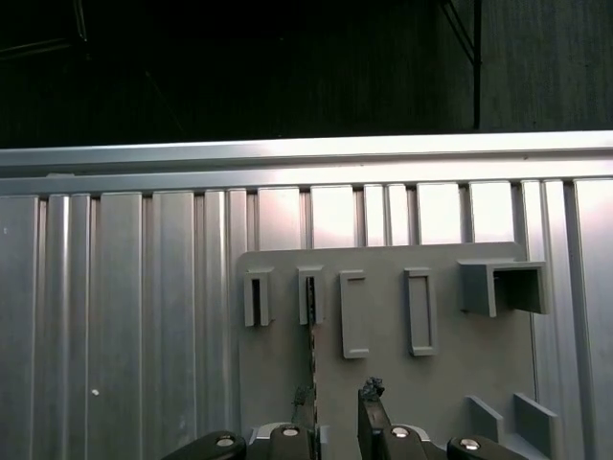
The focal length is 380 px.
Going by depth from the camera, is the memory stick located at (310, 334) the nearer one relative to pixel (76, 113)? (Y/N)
Y.
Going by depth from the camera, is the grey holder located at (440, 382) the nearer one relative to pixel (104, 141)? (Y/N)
Y.
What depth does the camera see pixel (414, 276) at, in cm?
About 26.4 cm.
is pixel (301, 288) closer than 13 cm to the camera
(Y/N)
N.
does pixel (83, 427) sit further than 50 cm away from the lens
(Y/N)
N.
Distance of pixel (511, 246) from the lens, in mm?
About 277 mm.
